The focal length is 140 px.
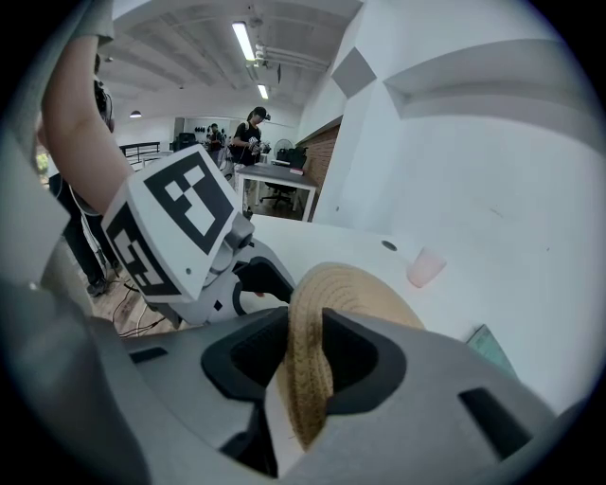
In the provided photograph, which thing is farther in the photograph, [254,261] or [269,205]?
[269,205]

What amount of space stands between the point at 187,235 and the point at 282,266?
0.431 feet

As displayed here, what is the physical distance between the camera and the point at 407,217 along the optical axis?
0.520m

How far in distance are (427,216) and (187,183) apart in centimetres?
63.8

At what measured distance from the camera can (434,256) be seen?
11.55 inches

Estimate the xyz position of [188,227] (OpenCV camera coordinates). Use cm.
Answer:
(-6.1, -0.5, 6.4)

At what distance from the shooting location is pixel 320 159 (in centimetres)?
197.8

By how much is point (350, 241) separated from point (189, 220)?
462mm

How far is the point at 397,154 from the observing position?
576 millimetres

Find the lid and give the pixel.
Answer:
(365, 285)

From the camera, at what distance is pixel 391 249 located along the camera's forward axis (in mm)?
486

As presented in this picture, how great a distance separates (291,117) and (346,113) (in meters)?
4.831

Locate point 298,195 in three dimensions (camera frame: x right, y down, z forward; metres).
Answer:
(-0.097, -0.811, 2.690)

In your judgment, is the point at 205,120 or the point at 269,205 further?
the point at 205,120

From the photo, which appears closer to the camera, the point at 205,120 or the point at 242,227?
the point at 242,227

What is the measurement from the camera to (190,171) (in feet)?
0.225

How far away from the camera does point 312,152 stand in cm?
248.7

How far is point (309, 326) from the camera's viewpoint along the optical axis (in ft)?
0.338
